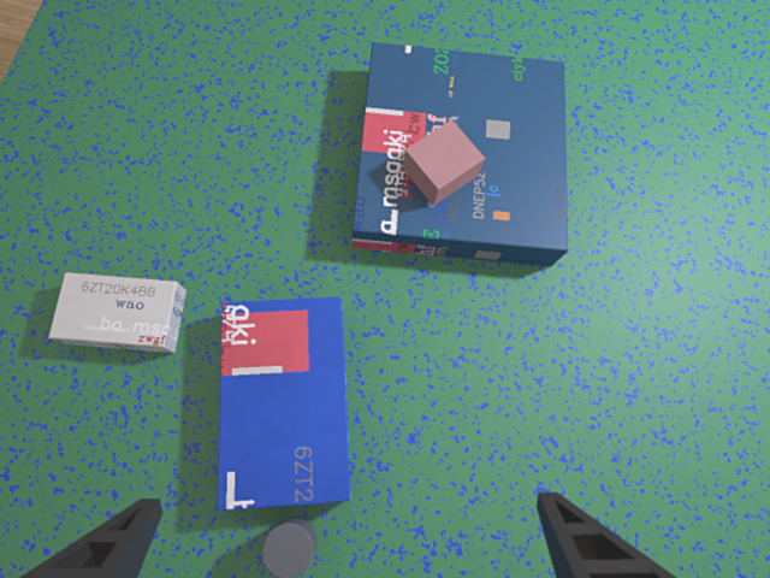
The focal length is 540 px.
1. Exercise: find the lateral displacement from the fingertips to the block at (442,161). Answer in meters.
right: 0.045 m
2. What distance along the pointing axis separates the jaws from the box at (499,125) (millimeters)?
314 mm
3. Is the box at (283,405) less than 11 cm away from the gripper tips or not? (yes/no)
no
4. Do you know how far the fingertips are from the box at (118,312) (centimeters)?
28.4 cm
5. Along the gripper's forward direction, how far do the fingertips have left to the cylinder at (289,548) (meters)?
0.132 m
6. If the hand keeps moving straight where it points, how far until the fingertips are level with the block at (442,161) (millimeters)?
265 mm
